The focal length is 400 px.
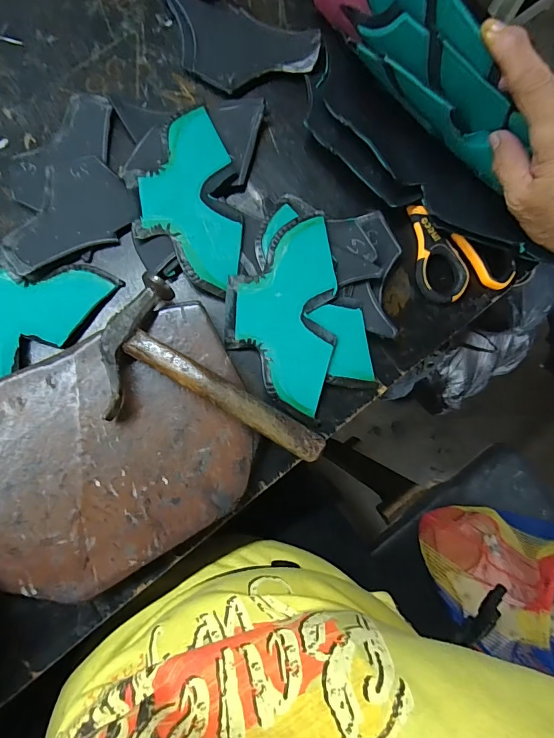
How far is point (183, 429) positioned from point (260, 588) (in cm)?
13.1

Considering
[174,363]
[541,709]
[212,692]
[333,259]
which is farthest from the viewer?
[333,259]

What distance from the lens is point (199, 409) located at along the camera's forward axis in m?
0.320

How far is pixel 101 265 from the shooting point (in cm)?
34.7

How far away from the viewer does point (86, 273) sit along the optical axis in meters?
0.338

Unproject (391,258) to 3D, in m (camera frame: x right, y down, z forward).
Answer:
(0.101, -0.098, 0.355)

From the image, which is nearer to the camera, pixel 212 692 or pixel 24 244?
pixel 212 692

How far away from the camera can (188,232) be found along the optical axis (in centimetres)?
34.1

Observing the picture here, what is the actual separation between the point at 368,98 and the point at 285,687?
0.452 metres

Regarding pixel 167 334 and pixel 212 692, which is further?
pixel 167 334

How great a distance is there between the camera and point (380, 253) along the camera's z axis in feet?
1.168

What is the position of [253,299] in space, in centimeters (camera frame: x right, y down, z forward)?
(-2.0, -5.8, 33.7)

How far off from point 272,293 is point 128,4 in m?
0.314

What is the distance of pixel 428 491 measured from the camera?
0.600 m

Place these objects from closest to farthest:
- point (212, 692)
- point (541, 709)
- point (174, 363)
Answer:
1. point (541, 709)
2. point (212, 692)
3. point (174, 363)

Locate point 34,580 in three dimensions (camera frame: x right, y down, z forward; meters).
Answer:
(-0.177, 0.154, 0.296)

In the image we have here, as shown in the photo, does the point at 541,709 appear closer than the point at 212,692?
Yes

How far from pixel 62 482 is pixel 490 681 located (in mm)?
293

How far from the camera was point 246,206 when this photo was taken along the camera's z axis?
1.187ft

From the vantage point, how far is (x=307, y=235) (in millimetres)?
342

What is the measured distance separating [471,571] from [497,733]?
38.4 centimetres

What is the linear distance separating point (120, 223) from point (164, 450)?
0.196 m

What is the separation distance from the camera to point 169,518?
309 millimetres
